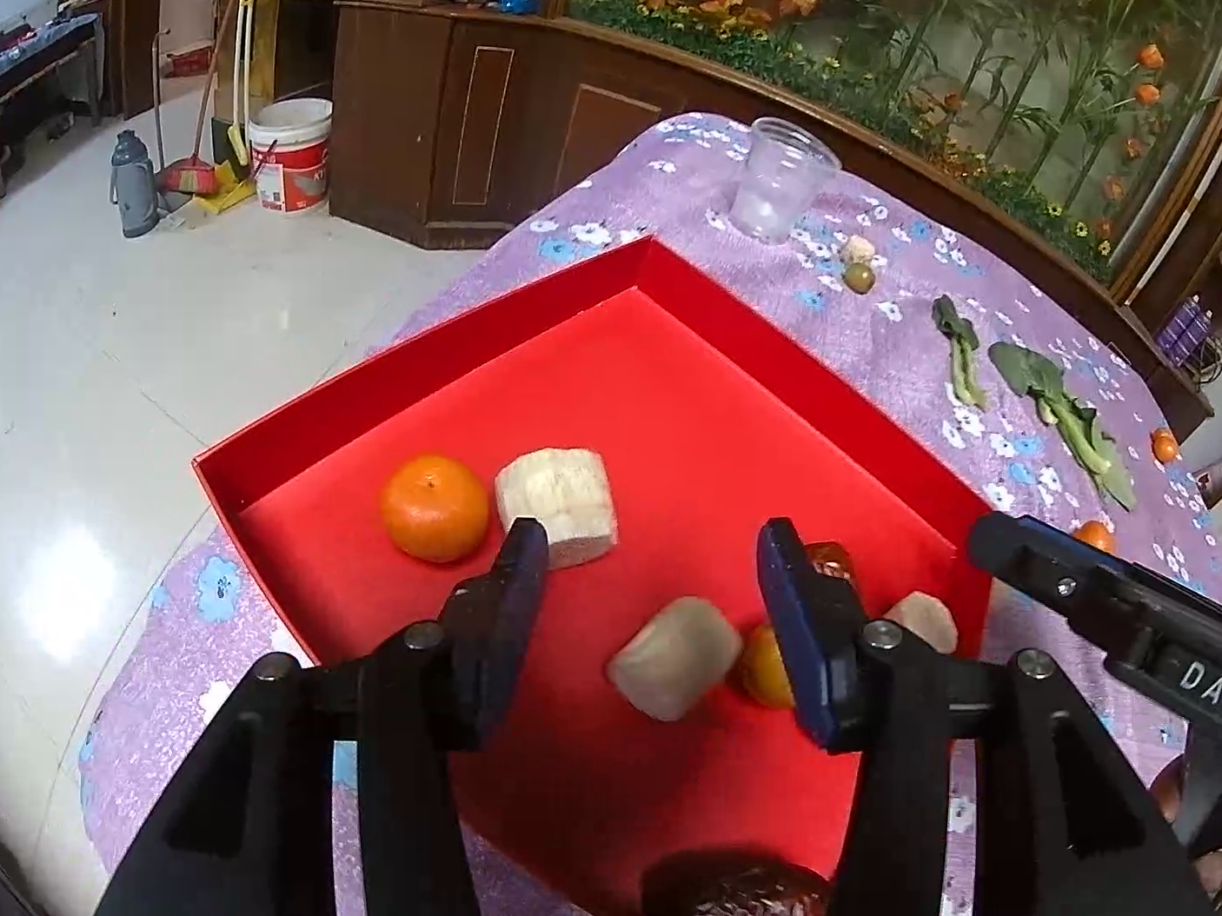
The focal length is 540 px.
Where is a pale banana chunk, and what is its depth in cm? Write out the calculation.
Pixel: (558, 506)
Endpoints: (500, 522), (611, 494)
Span in pixels = √((611 - 500)² + (522 - 494)²) = 114 px
True span ≈ 3.5 cm
Depth = focal length × true span / span in pixels = 540 × 3.5 / 114 = 16.6 cm
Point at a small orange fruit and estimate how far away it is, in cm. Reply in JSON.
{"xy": [767, 667], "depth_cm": 14.6}
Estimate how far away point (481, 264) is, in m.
0.285
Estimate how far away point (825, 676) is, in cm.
7.0
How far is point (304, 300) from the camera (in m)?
1.195
